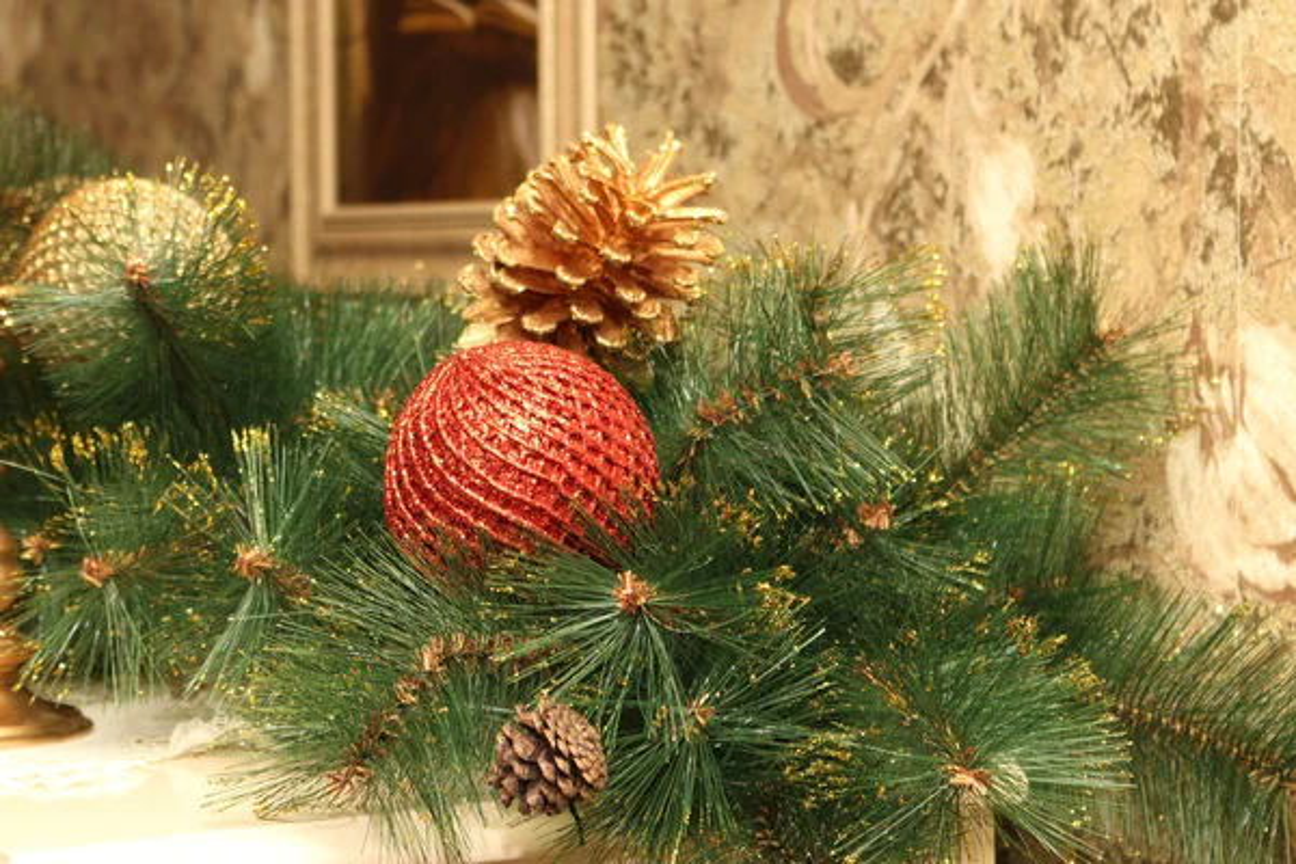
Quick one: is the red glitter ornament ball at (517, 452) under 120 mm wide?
yes

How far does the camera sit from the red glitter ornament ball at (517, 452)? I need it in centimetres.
approx. 71.1 cm

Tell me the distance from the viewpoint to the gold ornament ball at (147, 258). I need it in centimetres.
approx. 80.3 cm

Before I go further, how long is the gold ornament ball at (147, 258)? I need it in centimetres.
approx. 8.2 cm

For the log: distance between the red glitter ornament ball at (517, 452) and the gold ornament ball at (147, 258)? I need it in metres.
approx. 0.166 m

